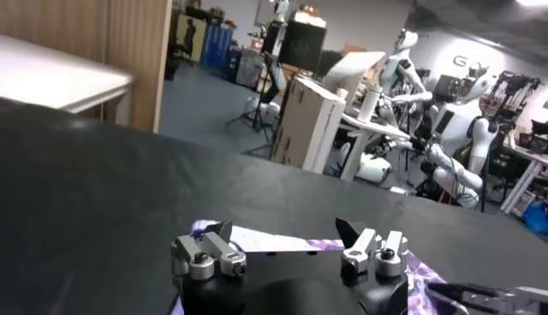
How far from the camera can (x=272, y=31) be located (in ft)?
9.940

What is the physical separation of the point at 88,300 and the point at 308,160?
121.2cm

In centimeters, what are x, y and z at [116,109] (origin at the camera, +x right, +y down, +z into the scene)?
(-61.6, -19.2, 108.5)

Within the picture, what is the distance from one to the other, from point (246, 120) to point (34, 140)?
11.378ft

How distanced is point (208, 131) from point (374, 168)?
181.3cm

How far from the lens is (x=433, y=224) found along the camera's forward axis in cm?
58.3

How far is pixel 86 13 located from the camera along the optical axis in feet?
3.939

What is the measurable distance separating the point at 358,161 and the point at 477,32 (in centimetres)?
672.4

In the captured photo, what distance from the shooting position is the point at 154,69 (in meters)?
1.014

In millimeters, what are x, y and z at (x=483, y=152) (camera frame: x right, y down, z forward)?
(1299, -35, 1731)

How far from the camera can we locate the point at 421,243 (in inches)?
19.63

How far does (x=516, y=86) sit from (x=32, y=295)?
2982mm

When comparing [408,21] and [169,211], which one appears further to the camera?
[408,21]

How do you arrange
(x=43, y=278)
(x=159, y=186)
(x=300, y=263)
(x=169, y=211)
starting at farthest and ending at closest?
(x=159, y=186) > (x=169, y=211) > (x=43, y=278) > (x=300, y=263)

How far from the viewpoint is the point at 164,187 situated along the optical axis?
1.417 ft

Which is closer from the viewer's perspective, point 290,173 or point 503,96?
point 290,173

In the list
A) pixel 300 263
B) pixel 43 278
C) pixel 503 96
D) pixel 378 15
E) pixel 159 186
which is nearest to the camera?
pixel 300 263

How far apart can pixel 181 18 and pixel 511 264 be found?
309.57 inches

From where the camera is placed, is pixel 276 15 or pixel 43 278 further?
pixel 276 15

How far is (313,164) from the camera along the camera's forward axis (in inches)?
55.59

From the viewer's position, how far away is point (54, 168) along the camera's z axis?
0.395 metres

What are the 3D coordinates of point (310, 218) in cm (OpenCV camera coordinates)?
(6.0, 10.0, 47.0)

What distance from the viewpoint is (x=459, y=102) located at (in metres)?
1.894
